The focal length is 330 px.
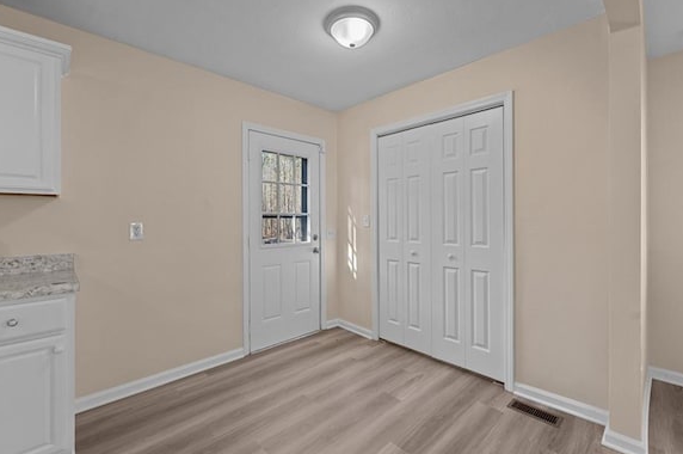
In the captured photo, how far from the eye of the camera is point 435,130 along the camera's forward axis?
9.41 ft

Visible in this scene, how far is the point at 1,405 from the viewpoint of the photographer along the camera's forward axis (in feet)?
5.20

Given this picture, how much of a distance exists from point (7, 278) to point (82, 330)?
551mm

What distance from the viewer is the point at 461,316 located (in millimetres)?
2732

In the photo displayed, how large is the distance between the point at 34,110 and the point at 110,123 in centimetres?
53

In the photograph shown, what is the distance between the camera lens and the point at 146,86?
2.55 meters

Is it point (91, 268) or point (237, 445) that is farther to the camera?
point (91, 268)

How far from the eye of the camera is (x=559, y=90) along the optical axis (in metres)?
2.14

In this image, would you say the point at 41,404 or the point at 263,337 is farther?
the point at 263,337

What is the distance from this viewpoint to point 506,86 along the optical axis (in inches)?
94.2

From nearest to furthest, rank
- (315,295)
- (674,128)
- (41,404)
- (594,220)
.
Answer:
(41,404) < (594,220) < (674,128) < (315,295)

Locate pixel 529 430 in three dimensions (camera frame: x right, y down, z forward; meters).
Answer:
(1.13, 1.22, 1.95)

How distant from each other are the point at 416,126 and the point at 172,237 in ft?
7.57

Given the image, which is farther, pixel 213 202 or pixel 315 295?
pixel 315 295

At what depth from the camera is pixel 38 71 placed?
188 cm

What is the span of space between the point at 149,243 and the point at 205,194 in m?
0.58

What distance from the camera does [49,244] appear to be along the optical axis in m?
2.18

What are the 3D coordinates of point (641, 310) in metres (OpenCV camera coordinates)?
(1.65, 0.45, 1.74)

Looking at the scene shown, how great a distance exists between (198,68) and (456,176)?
2345mm

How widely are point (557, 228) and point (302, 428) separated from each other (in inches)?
82.5

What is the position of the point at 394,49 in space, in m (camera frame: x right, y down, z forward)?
(0.40, -1.32, 2.41)

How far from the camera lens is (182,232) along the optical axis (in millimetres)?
2762

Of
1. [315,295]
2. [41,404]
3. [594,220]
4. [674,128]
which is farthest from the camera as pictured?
[315,295]
